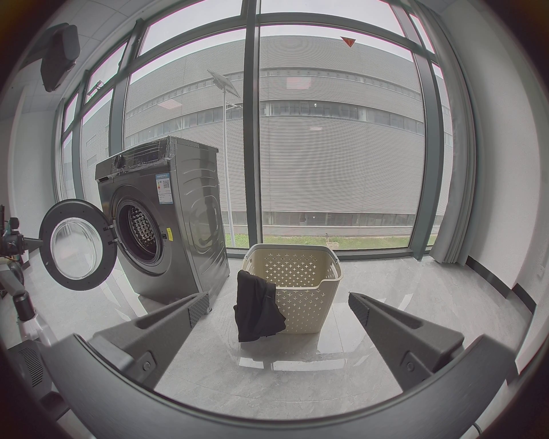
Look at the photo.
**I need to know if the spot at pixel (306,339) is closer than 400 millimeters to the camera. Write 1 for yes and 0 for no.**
0

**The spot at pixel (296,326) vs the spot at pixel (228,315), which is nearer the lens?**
The spot at pixel (296,326)

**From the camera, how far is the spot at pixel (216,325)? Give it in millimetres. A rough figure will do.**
616 millimeters

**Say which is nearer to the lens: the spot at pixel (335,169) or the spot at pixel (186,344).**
The spot at pixel (186,344)

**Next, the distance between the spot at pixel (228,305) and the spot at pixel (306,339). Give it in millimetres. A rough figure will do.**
453 millimeters

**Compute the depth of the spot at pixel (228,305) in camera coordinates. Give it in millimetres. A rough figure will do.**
747 millimeters

